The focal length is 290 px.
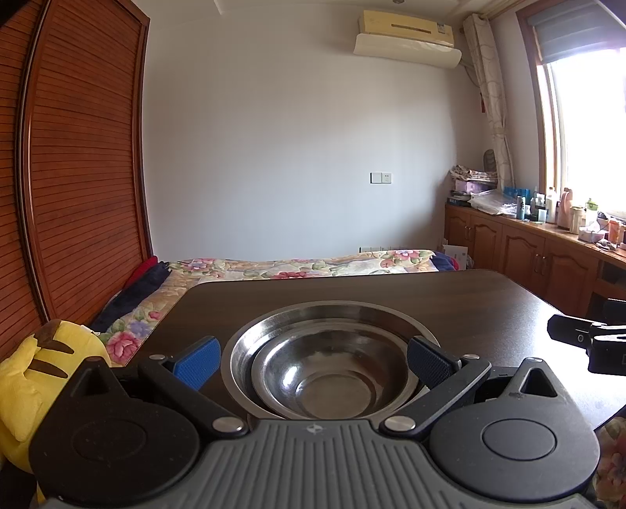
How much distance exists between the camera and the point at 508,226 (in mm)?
1452

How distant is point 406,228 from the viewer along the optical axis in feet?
7.378

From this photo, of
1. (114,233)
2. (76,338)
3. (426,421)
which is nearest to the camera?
(426,421)

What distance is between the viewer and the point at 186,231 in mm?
2128

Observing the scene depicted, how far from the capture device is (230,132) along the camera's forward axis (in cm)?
192.6

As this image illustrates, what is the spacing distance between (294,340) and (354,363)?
0.193 ft

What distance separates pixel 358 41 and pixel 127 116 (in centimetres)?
161.8

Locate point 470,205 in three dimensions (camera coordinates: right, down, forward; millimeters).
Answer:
(1147, -493, 1929)

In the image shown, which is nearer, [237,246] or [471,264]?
[471,264]

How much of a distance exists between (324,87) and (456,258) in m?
1.623

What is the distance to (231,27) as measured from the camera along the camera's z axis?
163.4cm

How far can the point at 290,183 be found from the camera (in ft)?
6.848

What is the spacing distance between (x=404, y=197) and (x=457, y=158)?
23.69 inches

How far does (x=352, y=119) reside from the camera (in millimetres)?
1963

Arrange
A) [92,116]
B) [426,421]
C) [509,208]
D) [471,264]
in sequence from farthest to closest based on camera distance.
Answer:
1. [471,264]
2. [509,208]
3. [92,116]
4. [426,421]

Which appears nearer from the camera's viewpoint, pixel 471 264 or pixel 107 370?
pixel 107 370

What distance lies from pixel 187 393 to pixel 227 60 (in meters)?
2.432

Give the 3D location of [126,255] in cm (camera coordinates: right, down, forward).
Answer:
(-79.9, -6.8, 103.1)

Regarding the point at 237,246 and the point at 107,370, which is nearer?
the point at 107,370

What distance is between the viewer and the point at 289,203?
2129 mm

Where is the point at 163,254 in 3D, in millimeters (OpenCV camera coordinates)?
(-1264, -140, 2164)

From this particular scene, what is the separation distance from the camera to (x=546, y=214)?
136.2 centimetres

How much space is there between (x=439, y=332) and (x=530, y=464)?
352 millimetres
